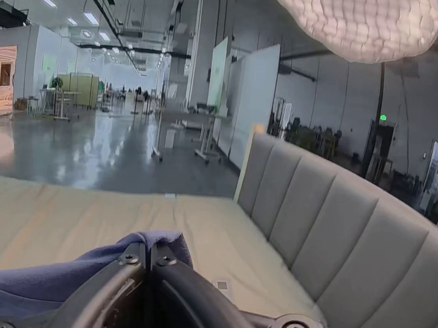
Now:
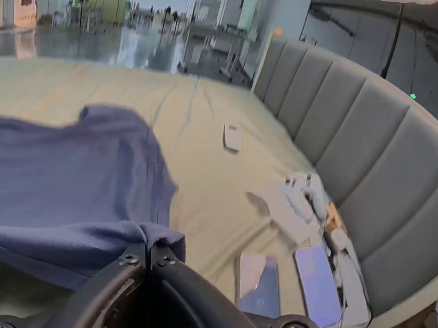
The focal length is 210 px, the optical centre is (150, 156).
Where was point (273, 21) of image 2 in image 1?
[242, 92]
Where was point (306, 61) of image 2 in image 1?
[301, 171]
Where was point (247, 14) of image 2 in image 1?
[215, 89]
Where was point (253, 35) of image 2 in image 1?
[223, 111]
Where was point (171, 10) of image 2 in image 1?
[141, 90]
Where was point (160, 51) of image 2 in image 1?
[134, 135]
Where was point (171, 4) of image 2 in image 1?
[141, 84]
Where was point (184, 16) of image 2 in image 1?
[154, 93]
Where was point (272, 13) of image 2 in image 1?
[240, 83]
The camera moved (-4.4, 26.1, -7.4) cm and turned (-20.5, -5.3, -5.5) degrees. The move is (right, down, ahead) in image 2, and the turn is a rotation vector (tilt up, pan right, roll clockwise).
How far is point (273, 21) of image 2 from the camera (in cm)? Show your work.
Match in image 1: (242, 92)
Lens distortion: too large to triangulate
Estimated depth ≈ 248.0 cm
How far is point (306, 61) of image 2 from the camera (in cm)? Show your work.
Match in image 1: (301, 171)
Lens distortion: too large to triangulate
Estimated depth ≈ 58.0 cm
